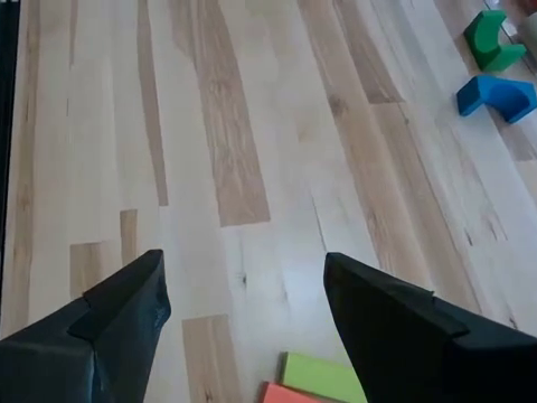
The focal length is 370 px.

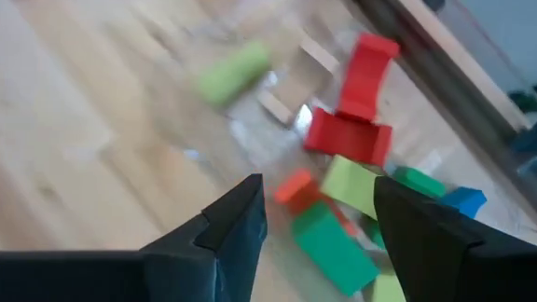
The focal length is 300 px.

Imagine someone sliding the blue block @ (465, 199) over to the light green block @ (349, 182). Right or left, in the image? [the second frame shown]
left

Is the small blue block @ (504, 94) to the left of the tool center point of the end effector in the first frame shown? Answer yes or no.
no

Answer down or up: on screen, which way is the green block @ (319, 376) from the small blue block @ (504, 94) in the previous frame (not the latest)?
down

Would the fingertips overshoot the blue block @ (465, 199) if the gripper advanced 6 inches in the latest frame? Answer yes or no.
yes

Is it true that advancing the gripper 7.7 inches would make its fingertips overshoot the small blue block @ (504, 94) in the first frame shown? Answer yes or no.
no

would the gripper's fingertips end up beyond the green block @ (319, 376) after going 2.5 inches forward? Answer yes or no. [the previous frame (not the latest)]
no

